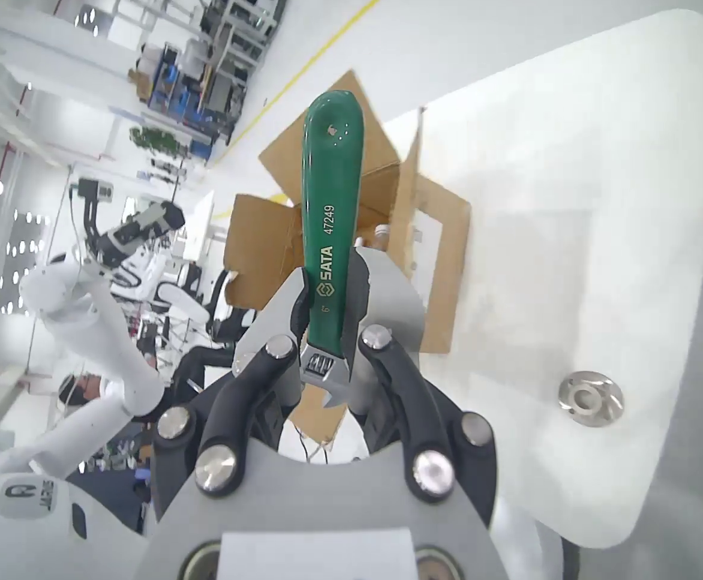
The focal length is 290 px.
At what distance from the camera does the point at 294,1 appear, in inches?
138.3 in

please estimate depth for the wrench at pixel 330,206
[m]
0.104 m

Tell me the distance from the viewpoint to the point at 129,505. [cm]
374.7 cm

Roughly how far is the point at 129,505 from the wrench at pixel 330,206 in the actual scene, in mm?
5729 mm

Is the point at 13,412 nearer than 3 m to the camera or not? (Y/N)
N

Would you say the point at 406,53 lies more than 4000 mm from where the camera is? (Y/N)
N

